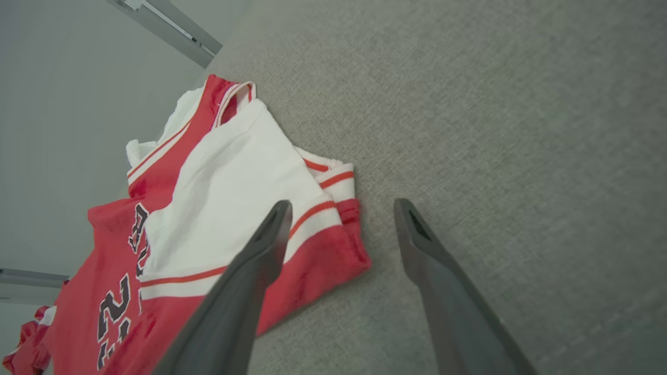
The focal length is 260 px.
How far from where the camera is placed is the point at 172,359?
5.2 centimetres

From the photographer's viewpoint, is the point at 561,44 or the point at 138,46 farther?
the point at 138,46

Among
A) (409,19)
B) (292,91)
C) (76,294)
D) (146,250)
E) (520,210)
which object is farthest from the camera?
(76,294)

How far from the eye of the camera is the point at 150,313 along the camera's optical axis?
0.575 feet

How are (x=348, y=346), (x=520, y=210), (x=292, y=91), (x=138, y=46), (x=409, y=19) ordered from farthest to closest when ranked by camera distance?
(x=138, y=46) > (x=292, y=91) > (x=409, y=19) > (x=348, y=346) > (x=520, y=210)

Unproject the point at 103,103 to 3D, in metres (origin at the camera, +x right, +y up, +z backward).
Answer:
(-0.563, 0.201, -0.608)

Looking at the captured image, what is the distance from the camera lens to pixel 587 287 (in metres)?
0.076

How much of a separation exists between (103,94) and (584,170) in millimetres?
845

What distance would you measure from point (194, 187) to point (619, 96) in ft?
0.712

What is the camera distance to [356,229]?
0.117 metres

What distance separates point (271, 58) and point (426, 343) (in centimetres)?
22.5

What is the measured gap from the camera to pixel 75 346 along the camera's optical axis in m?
0.281

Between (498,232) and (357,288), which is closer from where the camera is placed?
(498,232)

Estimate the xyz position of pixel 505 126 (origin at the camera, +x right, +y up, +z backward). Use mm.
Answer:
(67, 23, -98)

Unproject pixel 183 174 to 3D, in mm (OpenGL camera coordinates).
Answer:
(-111, 9, -189)

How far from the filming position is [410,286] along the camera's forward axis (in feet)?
0.339

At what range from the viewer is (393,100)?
129 mm

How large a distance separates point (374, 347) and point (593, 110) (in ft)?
0.393

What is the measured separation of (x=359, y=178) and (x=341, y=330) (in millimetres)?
71

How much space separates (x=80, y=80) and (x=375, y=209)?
784mm

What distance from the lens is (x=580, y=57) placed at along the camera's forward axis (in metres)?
0.089

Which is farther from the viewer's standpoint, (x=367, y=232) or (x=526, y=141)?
(x=367, y=232)

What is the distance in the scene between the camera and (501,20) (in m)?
0.110
